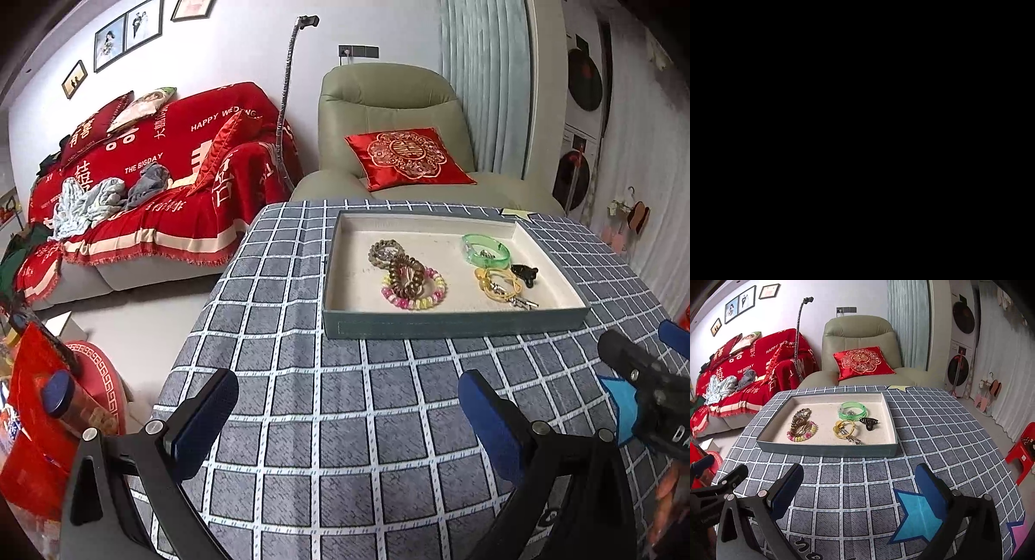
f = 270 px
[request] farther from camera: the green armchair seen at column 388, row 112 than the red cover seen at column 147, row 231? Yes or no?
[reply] Yes
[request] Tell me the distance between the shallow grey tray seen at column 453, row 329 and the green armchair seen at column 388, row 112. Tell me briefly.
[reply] Around 122.2 cm.
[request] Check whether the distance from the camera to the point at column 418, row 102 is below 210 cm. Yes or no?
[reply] Yes
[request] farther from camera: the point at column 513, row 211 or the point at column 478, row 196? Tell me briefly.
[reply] The point at column 478, row 196 is the more distant one.
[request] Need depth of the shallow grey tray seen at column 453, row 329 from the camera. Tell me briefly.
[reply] It's roughly 22.1 cm from the lens.
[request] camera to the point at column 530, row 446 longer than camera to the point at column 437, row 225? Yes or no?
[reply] No
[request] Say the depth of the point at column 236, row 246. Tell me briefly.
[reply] It's about 88.4 cm away.
